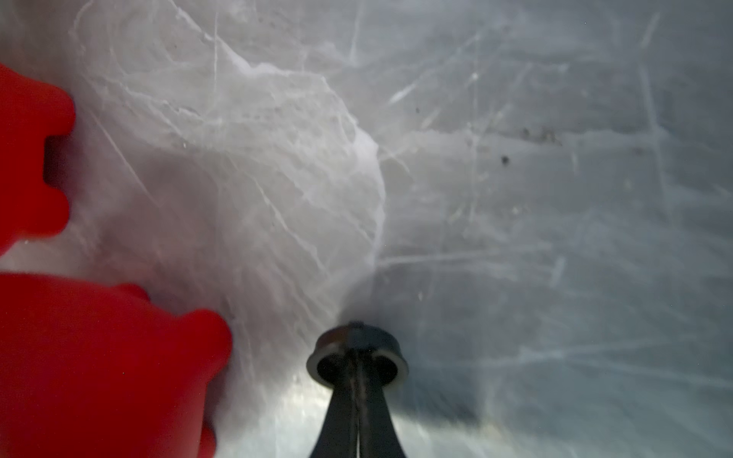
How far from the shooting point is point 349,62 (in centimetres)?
11.0

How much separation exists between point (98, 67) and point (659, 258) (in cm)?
26.3

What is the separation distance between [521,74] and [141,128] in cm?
17.6

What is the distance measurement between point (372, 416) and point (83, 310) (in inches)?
3.49

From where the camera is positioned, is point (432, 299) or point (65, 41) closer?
point (432, 299)

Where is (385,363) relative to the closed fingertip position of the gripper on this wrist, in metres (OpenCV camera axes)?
(0.010, -0.001, 0.002)

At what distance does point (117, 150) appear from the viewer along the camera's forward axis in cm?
13.4

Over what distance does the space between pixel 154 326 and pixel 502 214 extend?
5.22 inches

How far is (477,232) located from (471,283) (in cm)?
1.8

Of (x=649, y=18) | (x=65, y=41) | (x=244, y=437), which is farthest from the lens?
(x=65, y=41)

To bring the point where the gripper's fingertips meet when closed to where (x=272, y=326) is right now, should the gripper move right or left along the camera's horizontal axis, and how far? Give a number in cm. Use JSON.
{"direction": "left", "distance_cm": 3.9}

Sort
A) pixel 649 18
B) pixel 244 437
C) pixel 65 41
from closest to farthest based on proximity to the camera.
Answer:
pixel 649 18
pixel 244 437
pixel 65 41

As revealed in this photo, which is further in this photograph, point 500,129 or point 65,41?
point 65,41

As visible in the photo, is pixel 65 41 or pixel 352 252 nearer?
pixel 352 252

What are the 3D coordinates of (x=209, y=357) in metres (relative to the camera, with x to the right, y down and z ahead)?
(-0.061, 0.051, 0.105)

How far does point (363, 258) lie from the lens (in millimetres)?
108

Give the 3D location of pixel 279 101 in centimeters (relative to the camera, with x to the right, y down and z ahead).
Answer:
(-3.6, -5.2, 11.6)

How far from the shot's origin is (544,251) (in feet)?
0.310

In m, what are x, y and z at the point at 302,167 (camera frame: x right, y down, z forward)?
(-0.025, -0.023, 0.114)

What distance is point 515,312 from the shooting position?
0.096m

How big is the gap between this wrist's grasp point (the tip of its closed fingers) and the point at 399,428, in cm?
3.2

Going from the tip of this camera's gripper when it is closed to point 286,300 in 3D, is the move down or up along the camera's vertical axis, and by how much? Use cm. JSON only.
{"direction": "up", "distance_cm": 1.9}

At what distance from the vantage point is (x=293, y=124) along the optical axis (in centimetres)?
11.5

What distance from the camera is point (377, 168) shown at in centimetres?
10.7

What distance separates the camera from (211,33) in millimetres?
124

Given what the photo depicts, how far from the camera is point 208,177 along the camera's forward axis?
4.85 inches

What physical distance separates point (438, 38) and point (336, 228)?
83 mm
